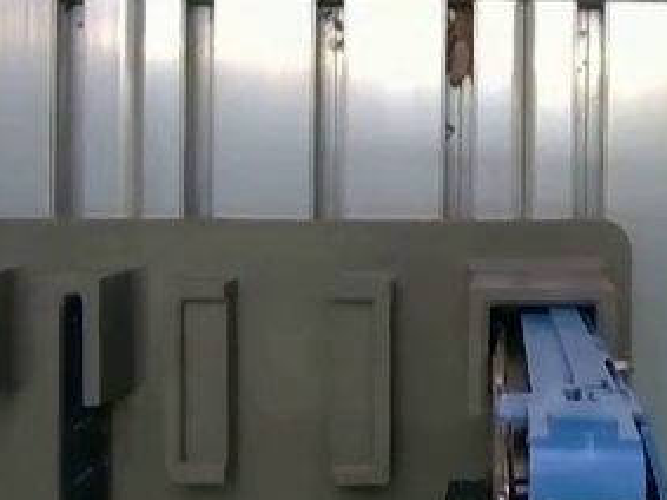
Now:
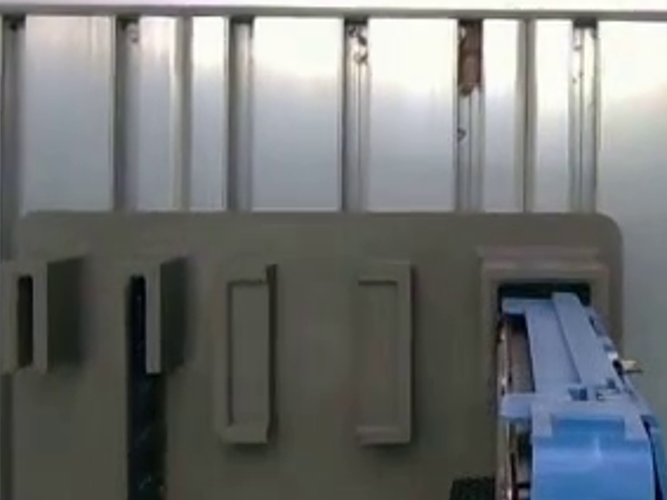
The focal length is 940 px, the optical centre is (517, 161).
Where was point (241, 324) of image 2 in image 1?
[197, 348]
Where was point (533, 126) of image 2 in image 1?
[532, 121]
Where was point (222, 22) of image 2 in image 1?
[178, 3]
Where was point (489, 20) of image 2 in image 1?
[481, 0]
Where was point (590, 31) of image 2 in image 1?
[596, 14]
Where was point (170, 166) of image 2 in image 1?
[120, 167]
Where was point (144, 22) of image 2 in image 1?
[90, 3]
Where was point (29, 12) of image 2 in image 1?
out of view
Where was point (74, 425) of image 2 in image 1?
[8, 463]
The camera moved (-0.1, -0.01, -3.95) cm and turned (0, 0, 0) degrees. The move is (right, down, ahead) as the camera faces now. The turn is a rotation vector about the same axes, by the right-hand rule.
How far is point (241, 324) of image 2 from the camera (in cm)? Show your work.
Same point in image 1: (197, 348)
Lens distortion: small
Corrected for the turn = (197, 348) rotated by (0, 0, 0) degrees = (197, 348)
Parallax in x = 197 - 241 = -44 px
Pixels from centre = 197 - 517 = -320 px
Depth = (focal length × move right - pixels from centre × move ahead) / parallax = (940 × (-0.1) - (-320) × (-3.95)) / (-44) = (-94 - 1264) / (-44) = -1358 / (-44) = 30.9 cm
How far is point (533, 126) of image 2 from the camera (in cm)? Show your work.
Same point in image 1: (532, 121)
Lens distortion: small
Corrected for the turn = (532, 121) rotated by (0, 0, 0) degrees = (532, 121)
Parallax in y = 121 - 126 = -5 px, too small to triangulate
Estimated depth ≈ 32.7 cm
